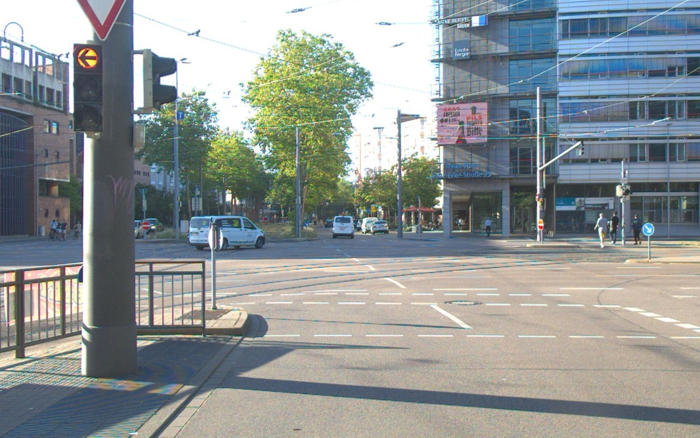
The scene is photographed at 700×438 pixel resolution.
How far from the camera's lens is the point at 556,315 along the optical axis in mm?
12291

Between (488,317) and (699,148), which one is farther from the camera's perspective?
(699,148)

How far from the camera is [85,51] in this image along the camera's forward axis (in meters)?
7.15

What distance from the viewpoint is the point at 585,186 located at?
6177 centimetres

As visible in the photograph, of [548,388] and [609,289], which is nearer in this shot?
[548,388]

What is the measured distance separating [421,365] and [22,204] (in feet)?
256

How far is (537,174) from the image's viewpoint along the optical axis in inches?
2290

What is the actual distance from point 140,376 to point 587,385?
14.4 feet

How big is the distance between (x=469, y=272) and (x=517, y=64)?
146ft

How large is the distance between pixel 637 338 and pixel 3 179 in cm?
7428

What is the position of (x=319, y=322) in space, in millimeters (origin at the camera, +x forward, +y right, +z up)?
(11314, -465, -1511)

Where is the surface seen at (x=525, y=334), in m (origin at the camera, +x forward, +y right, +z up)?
(10.15, 2.43, -1.52)

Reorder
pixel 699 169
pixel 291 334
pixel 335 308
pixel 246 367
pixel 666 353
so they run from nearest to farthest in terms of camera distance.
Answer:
pixel 246 367 < pixel 666 353 < pixel 291 334 < pixel 335 308 < pixel 699 169

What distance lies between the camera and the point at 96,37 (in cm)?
698

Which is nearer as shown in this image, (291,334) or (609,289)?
(291,334)

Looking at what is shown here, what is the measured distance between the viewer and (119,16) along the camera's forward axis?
7355 millimetres

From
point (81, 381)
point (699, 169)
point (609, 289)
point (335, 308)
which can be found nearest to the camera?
point (81, 381)

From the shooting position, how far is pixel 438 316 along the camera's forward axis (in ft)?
39.3

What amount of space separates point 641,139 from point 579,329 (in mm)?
52759

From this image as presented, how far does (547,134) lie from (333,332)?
2104 inches

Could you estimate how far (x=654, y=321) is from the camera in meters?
11.5

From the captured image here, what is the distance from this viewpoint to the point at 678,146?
58800mm

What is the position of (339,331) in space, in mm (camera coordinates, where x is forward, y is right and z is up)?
(10509, -155, -1528)
